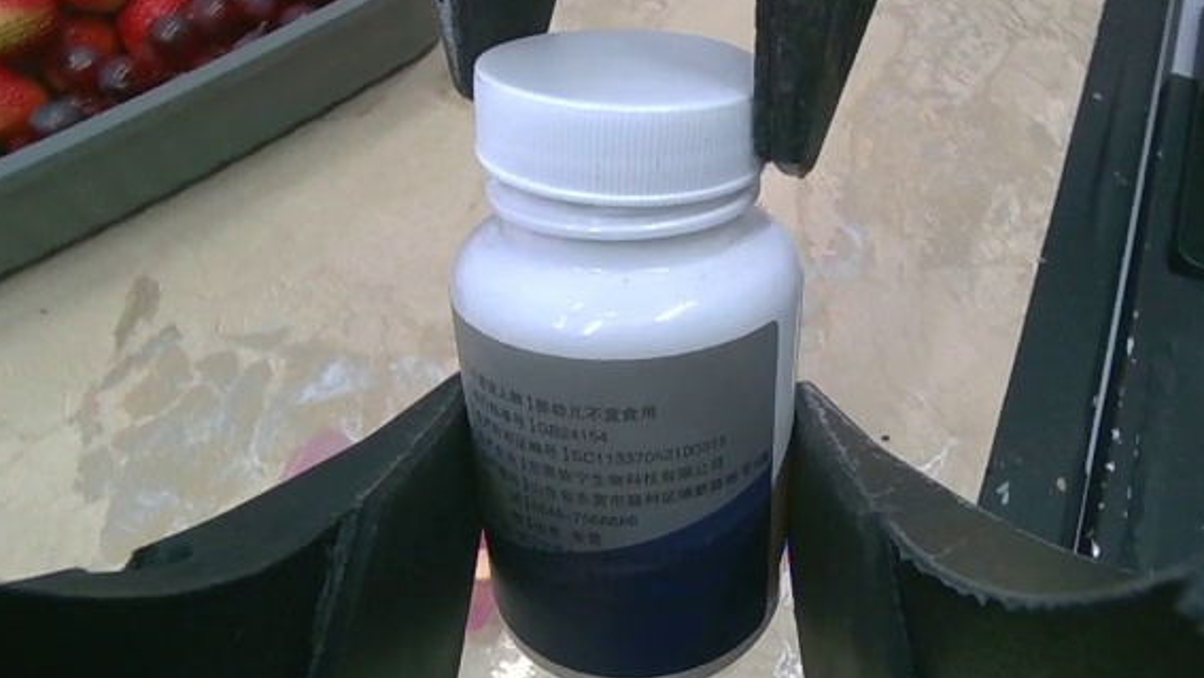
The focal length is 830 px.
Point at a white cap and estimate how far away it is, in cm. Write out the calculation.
Position in the image: (591, 117)
Opposite edges: (476, 117), (750, 117)
Size in the image = 750 - 476 = 274 px
Actual size: about 3.4 cm
Distance from the camera = focal length * actual size / size in the image = 830 * 3.4 / 274 = 10.3 cm
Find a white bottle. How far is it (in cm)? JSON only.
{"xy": [629, 290], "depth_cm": 10.1}
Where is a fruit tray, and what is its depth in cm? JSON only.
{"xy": [100, 171], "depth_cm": 31.5}
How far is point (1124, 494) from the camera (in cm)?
30.2
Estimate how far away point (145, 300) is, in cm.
33.0
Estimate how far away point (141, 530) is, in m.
0.282
